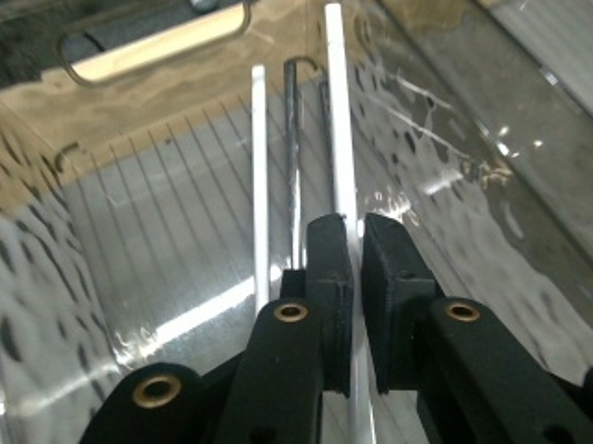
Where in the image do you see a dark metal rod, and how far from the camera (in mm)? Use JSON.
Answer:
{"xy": [293, 158], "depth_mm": 206}

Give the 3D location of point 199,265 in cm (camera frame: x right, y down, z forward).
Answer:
(-4.4, 2.0, 18.7)

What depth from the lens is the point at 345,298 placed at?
0.256 ft

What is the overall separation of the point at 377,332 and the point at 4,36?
0.571ft

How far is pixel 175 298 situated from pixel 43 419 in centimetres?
7.2

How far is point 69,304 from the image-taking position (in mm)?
158

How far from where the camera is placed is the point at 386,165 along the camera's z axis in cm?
20.3

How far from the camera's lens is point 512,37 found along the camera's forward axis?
236mm

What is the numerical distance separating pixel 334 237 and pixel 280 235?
98 mm

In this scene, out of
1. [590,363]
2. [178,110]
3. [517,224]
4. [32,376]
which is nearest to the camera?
[32,376]

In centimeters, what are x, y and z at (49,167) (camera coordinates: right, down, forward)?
(-12.1, -2.7, 20.2)

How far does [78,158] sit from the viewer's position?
0.692 feet

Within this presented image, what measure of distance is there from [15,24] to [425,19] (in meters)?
0.205

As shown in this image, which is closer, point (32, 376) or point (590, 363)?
point (32, 376)

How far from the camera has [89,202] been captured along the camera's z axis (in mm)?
201

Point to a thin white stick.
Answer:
[336, 111]

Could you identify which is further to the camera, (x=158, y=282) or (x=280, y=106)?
(x=280, y=106)

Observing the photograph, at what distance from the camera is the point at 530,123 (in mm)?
213

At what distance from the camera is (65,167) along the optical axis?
21.0 centimetres
